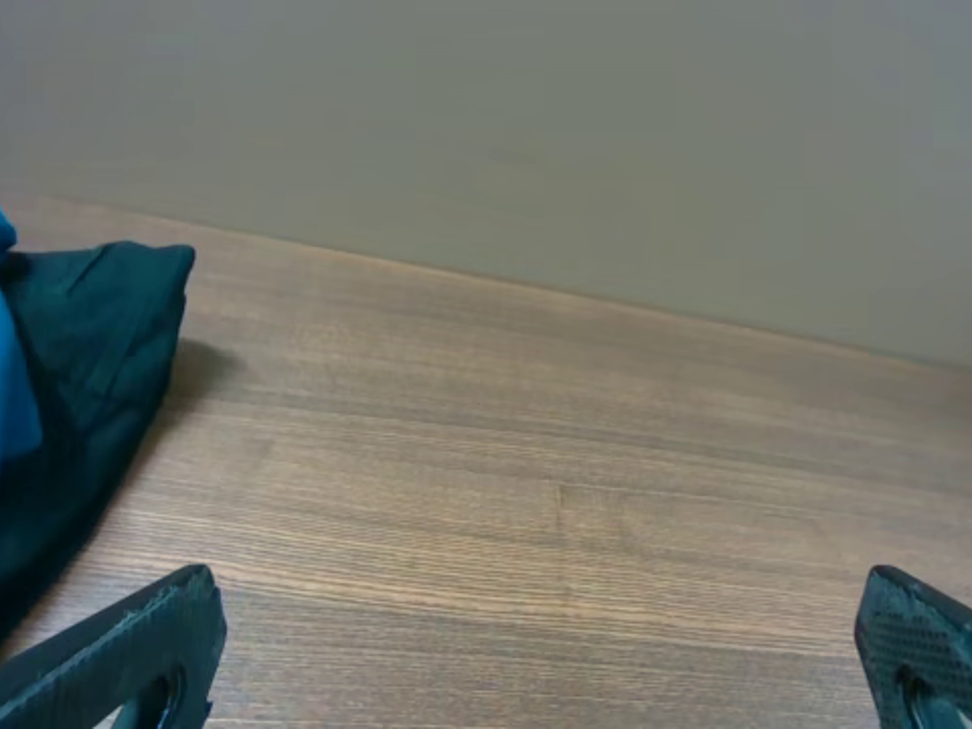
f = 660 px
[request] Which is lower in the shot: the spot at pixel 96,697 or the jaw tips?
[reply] the spot at pixel 96,697
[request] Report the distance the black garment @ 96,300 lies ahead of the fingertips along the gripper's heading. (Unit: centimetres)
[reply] 24.7 centimeters
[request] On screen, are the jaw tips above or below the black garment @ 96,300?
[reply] below
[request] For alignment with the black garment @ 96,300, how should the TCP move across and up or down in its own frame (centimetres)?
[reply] 23.3 centimeters to the left; 4.6 centimeters down
